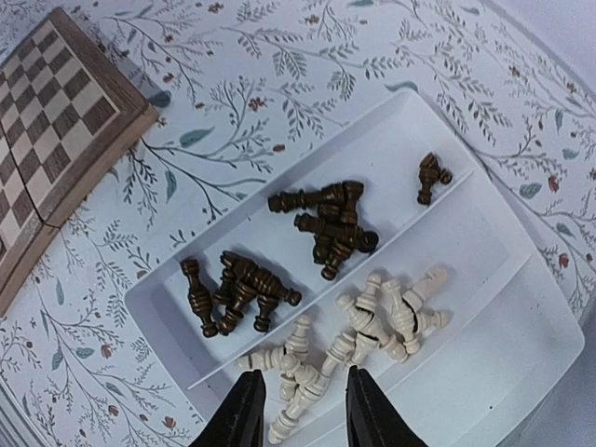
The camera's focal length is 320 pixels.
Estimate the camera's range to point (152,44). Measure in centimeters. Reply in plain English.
The range from the camera to point (152,44) is 27.5 centimeters.
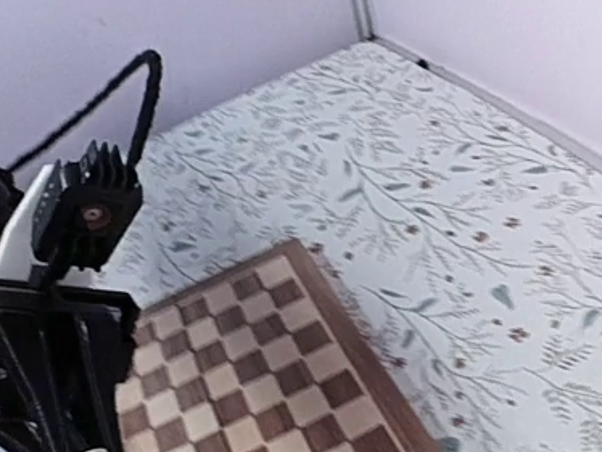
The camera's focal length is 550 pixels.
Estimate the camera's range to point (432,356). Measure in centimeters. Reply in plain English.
The range from the camera to point (432,356) is 46.3 centimeters.
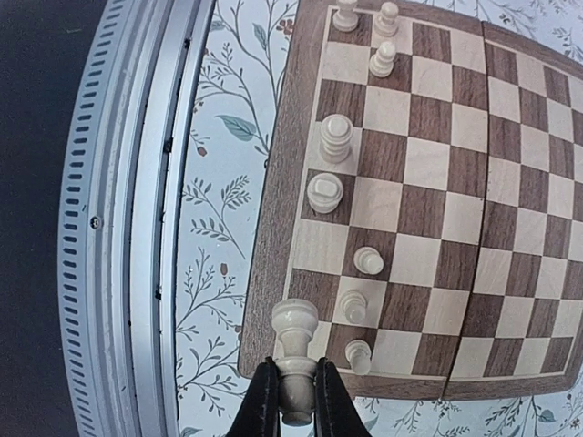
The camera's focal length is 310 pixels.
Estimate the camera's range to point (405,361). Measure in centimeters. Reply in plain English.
The range from the camera to point (405,361) is 17.8 centimeters.
